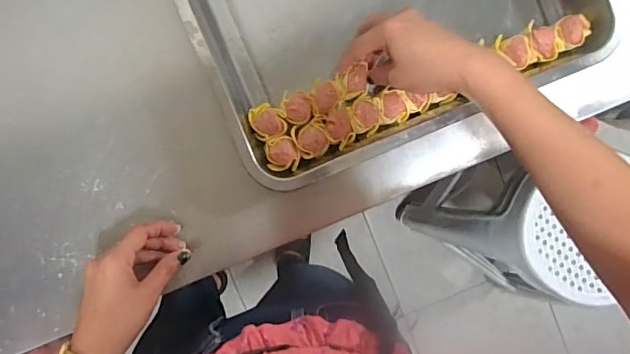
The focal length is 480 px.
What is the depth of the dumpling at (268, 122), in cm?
47.4
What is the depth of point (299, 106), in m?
0.462
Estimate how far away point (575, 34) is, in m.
0.471
